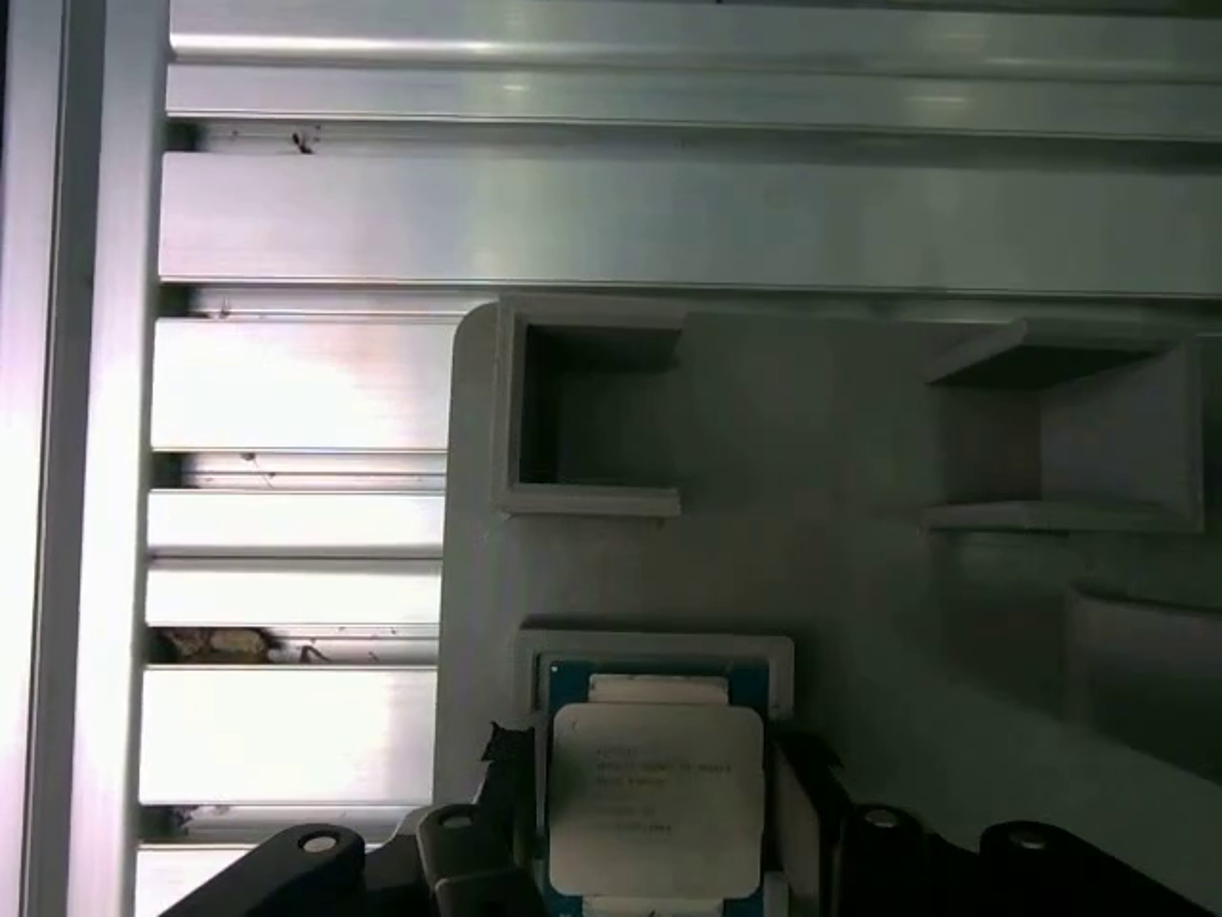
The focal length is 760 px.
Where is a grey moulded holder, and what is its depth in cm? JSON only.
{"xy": [1066, 419], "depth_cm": 16.2}
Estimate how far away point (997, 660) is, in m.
0.169
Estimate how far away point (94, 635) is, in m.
0.170
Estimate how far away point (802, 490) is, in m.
0.169
